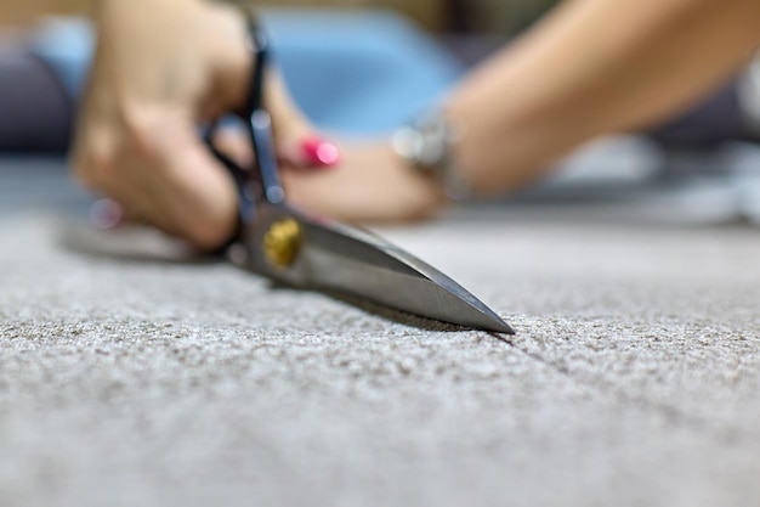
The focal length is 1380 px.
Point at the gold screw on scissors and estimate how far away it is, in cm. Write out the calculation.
Position in the image: (283, 242)
Opposite edges: (277, 266), (289, 219)
Size in pixels = sqrt((289 - 277)^2 + (266 - 219)^2) = 49 px
True size ≈ 2.0 cm
Depth = focal length * true size / size in pixels = 1380 * 2.0 / 49 = 56.3 cm
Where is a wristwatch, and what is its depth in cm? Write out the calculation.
Position in the image: (432, 151)
Opposite edges: (412, 120), (465, 198)
Size in pixels = sqrt((465 - 412)^2 + (198 - 120)^2) = 94 px
True size ≈ 5.7 cm
Depth = focal length * true size / size in pixels = 1380 * 5.7 / 94 = 83.7 cm
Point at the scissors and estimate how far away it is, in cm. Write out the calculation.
Position in the image: (325, 238)
Opposite edges: (206, 134), (510, 333)
Size in pixels = sqrt((510 - 206)^2 + (333 - 134)^2) = 363 px
True size ≈ 14.3 cm
Depth = focal length * true size / size in pixels = 1380 * 14.3 / 363 = 54.4 cm
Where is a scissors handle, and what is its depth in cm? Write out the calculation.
Position in the image: (257, 139)
Opposite edges: (238, 241), (250, 12)
Size in pixels = sqrt((250 - 238)^2 + (241 - 12)^2) = 229 px
True size ≈ 11.0 cm
Depth = focal length * true size / size in pixels = 1380 * 11.0 / 229 = 66.3 cm
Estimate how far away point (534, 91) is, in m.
0.826
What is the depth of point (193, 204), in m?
0.669
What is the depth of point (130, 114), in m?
0.688
